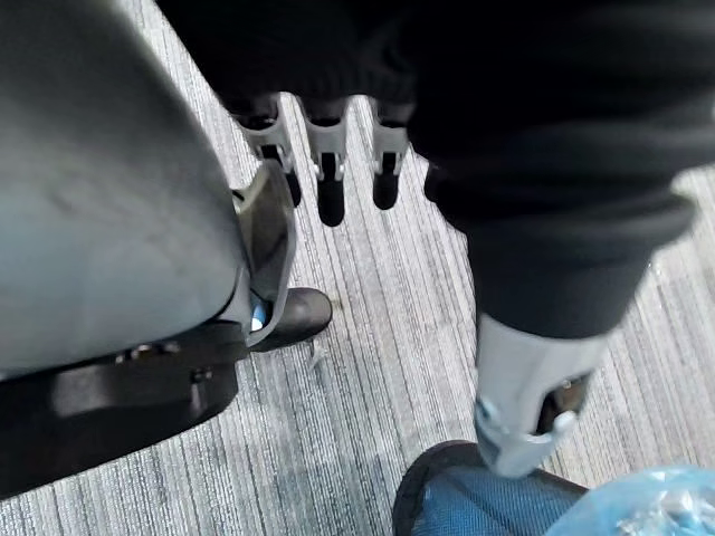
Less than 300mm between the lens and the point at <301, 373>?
no
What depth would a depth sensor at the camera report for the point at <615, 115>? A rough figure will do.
38mm
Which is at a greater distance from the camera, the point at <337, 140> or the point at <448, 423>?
the point at <448, 423>
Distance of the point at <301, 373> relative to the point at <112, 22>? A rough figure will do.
372mm
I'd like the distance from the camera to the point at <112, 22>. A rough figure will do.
55mm
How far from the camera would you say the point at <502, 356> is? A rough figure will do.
65mm
